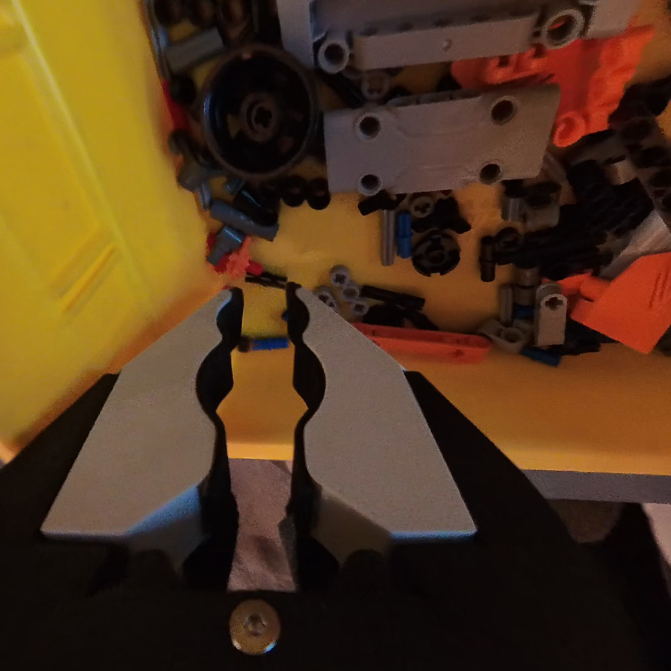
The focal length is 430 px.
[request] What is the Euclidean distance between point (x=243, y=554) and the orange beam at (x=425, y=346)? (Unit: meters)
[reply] Close to 2.408 meters.
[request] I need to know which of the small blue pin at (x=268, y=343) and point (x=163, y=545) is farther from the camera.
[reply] That would be the small blue pin at (x=268, y=343).
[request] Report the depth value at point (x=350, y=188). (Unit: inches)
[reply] 5.0 inches.
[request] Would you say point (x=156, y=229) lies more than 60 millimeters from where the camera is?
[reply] Yes.
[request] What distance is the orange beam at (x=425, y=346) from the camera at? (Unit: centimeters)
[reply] Close to 17.2 centimeters.
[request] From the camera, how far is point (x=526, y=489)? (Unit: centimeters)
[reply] It's 7.7 centimeters away.
